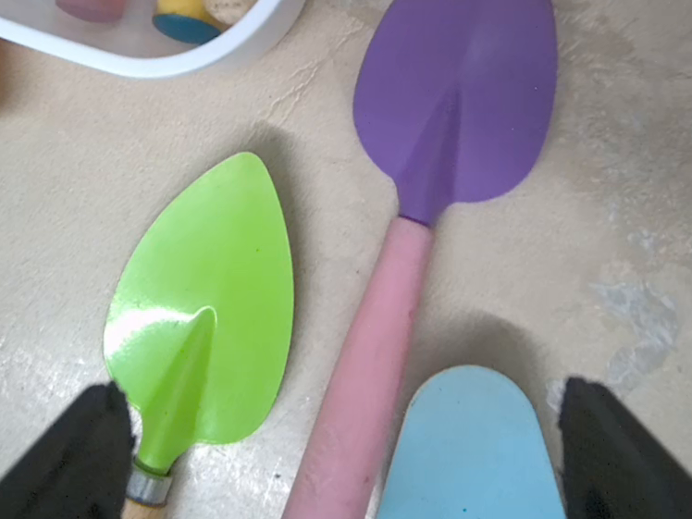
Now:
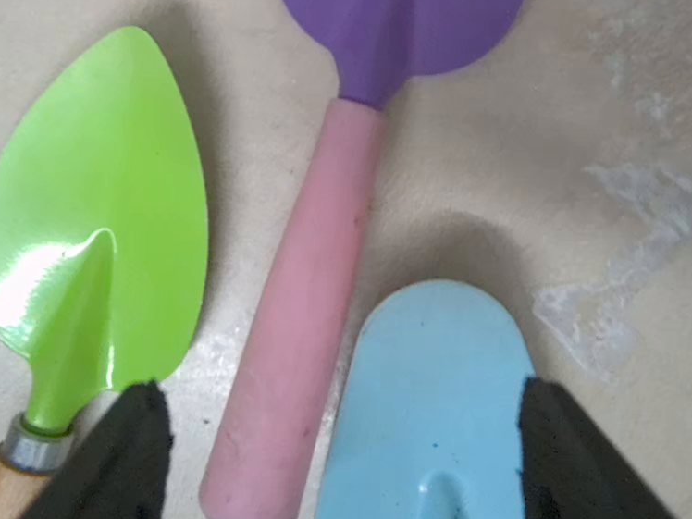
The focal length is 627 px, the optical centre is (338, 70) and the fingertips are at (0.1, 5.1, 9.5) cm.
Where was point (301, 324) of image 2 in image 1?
[365, 392]
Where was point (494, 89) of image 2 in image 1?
[518, 217]
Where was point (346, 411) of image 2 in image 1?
[394, 472]
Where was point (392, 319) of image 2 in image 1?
[435, 396]
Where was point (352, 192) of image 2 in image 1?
[407, 291]
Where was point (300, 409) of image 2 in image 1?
[363, 459]
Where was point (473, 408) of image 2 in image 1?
[497, 477]
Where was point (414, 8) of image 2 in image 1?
[458, 151]
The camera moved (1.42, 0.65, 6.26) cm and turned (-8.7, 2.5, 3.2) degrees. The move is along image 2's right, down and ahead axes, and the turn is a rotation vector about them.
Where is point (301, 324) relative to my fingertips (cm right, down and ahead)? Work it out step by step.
Same point in image 1: (365, 392)
Lens distortion: small
With the camera's turn undone = (365, 392) rotated by (8.7, -2.5, -3.2) degrees = (351, 278)
Parallax in x = 351 - 301 = 50 px
Pixels from centre = 351 - 338 = 13 px
Depth = (focal length * move right - pixels from centre * move ahead) / parallax = (627 * 1.42 - 13 * 6.26) / 50 = (890.34 - 81.38) / 50 = 808.96 / 50 = 16.2 cm
Right of the camera ~ -1.0 cm
Down from the camera ~ 6.1 cm
From the fingertips = (right, down, depth) - fingertips = (-1.0, 6.1, 16.2) - (0.1, 5.1, 9.5) = (-1.1, 1.0, 6.7) cm
Would closing now pinch that exact spot? no
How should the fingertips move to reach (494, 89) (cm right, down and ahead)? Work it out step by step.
Same point in image 1: (518, 217)
Lens distortion: small, but non-square pixels can throw off triangulation
Depth ~ 18.4 cm
Right of the camera = (x - centre x) * depth / focal length = (494 - 338) * 18.4 / 627 = 4.6 cm
Down from the camera = (y - centre y) * depth / focal length = (89 - 70) * 18.4 / 627 = 0.6 cm
From the fingertips = (right, down, depth) - fingertips = (4.6, 0.6, 18.4) - (0.1, 5.1, 9.5) = (4.5, -4.5, 8.9) cm
Would closing now pinch that exact spot? no
